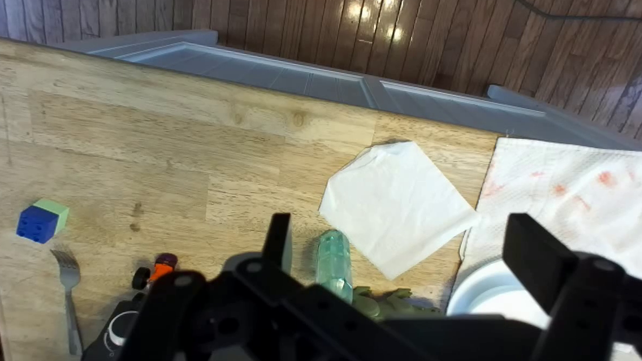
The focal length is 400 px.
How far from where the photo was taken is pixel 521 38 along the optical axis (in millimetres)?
1293

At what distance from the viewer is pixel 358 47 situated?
1.309m

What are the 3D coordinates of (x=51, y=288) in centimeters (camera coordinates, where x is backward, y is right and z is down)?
(-54.4, -36.7, 14.7)

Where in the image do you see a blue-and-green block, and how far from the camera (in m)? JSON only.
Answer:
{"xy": [43, 221], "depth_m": 0.456}

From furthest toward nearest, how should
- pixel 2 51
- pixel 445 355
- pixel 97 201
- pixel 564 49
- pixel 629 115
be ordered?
pixel 629 115 → pixel 564 49 → pixel 97 201 → pixel 2 51 → pixel 445 355

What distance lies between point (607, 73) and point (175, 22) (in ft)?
4.751

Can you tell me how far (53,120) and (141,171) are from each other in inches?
4.21

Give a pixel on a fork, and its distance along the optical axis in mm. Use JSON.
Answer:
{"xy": [69, 278], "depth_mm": 529}

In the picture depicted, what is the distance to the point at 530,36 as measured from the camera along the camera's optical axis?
4.236ft

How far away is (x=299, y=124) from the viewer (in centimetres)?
44.6

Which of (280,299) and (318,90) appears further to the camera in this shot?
(318,90)

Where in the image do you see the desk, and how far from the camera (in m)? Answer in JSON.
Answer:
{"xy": [138, 124], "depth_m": 0.447}

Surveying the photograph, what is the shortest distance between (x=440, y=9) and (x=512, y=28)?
9.74 inches

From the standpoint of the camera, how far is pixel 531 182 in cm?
47.4

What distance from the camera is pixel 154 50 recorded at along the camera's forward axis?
0.702 meters

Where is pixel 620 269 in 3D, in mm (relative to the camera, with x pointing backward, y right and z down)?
(-113, 86, 26)

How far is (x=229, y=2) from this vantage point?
1.258 metres

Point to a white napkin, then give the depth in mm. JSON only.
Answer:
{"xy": [393, 209], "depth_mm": 489}

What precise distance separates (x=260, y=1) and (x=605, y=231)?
1129 millimetres

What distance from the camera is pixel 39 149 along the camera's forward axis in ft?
1.513

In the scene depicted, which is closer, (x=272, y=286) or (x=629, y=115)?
(x=272, y=286)
